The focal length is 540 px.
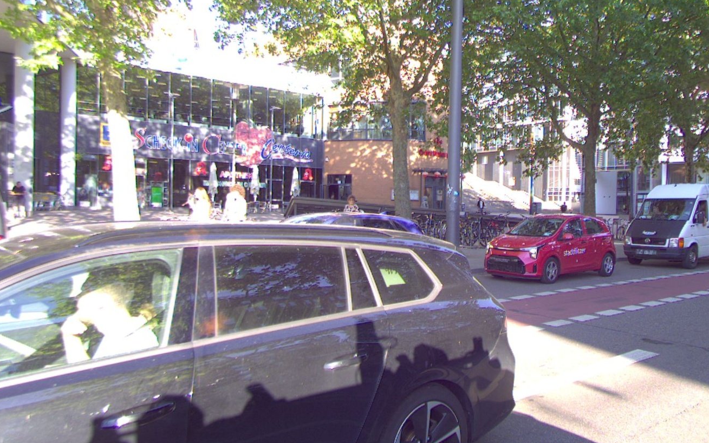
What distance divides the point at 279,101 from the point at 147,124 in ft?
47.0

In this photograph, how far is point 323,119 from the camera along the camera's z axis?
46.9m

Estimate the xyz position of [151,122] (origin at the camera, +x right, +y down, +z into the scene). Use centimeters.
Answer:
(-1429, -676, 3944)

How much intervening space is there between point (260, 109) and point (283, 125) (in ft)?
33.8

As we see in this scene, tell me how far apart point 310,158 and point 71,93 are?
58.5 ft

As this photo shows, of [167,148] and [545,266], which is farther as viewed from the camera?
[167,148]

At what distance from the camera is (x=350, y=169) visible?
4566cm

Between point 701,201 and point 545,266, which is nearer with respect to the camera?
point 545,266

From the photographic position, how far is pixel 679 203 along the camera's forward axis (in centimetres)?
1652

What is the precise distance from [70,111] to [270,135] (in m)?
13.9

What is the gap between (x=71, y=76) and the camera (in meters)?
35.7

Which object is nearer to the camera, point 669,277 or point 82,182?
point 669,277

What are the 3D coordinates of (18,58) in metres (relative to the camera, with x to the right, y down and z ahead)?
(-6.69, -3.14, 11.36)

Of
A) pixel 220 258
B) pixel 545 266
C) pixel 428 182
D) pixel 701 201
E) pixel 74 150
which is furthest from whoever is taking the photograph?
pixel 428 182

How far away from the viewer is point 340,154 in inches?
1812

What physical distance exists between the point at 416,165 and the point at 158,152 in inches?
778

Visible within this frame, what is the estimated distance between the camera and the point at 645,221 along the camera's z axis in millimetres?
15445

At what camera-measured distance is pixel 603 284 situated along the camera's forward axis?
10.8 metres

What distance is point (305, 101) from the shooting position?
21034 mm

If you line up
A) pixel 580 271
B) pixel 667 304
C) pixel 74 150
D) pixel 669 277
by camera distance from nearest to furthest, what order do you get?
pixel 667 304 < pixel 669 277 < pixel 580 271 < pixel 74 150

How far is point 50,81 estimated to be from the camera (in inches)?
1572

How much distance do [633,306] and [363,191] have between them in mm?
37385

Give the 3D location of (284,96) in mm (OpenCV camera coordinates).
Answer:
(-5723, -9924, 44809)
